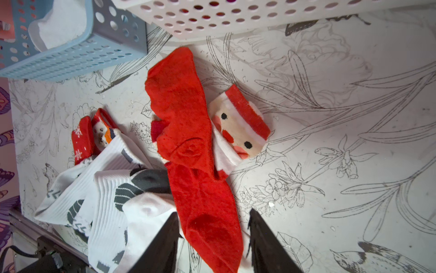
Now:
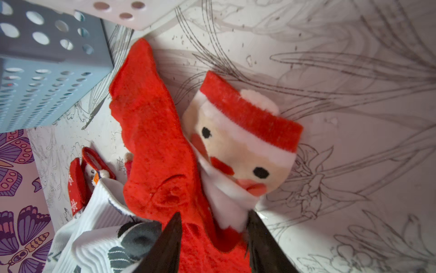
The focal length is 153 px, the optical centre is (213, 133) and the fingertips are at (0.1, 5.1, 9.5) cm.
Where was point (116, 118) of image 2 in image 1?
[149, 92]
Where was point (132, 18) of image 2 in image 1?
[180, 33]
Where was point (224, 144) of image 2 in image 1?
[233, 125]
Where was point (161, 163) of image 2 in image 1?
[189, 128]
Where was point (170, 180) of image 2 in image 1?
[191, 140]
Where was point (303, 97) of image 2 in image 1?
[266, 104]
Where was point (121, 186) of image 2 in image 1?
[132, 142]
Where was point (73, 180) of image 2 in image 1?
[82, 133]
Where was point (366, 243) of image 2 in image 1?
[281, 177]
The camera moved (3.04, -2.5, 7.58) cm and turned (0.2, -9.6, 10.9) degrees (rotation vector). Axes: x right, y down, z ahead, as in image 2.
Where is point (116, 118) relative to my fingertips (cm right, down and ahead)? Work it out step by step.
Match in image 1: (149, 92)
Lens distortion: small
Corrected for the turn = (149, 92) rotated by (-0.2, 9.6, -10.9) degrees = (171, 105)
Disparity in x = 171 - 116 = 55 px
Pixels from centre = 171 - 213 = -42 px
Depth = (focal length · move right - pixels from centre · move ahead) / disparity = (153 · 3.04 - (-42) · 7.58) / 55 = (465.12 - (-318.36)) / 55 = 783.48 / 55 = 14.2 cm
Right of the camera = (x - centre x) · depth / focal length = (116 - 213) · 14.2 / 153 = -9.0 cm
Down from the camera = (y - centre y) · depth / focal length = (118 - 133) · 14.2 / 153 = -1.4 cm
From the fingertips = (right, down, depth) - fingertips = (-9.0, -1.4, 14.2) - (0.1, 5.1, 9.5) = (-9.1, -6.5, 4.7) cm
Would closing now pinch that exact spot? no
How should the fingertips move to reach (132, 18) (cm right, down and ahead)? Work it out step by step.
Match in image 1: (180, 33)
Lens distortion: small
Corrected for the turn = (180, 33) rotated by (-0.2, 9.6, -10.9) degrees = (189, 42)
Disparity in x = 189 - 132 = 57 px
Pixels from centre = 189 - 213 = -24 px
Depth = (focal length · move right - pixels from centre · move ahead) / disparity = (153 · 3.04 - (-24) · 7.58) / 57 = (465.12 - (-181.92)) / 57 = 647.04 / 57 = 11.4 cm
Right of the camera ≈ -6.0 cm
Down from the camera ≈ -8.0 cm
From the fingertips = (right, down, depth) - fingertips = (-6.0, -8.0, 11.4) - (0.1, 5.1, 9.5) = (-6.1, -13.1, 1.9) cm
Would closing now pinch that exact spot? no
